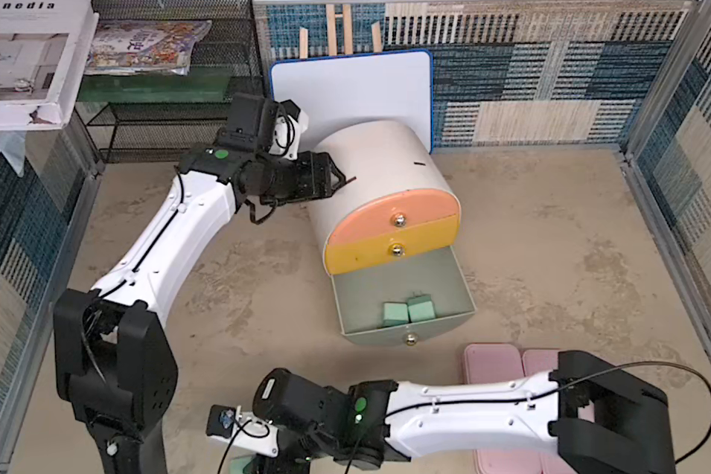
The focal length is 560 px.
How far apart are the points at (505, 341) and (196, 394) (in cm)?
51.7
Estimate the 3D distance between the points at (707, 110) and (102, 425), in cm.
108.1
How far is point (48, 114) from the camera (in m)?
0.739
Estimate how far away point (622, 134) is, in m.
1.253
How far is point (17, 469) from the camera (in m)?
0.842
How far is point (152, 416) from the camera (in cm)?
52.0
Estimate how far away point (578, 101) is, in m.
1.183
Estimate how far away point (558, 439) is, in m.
0.454
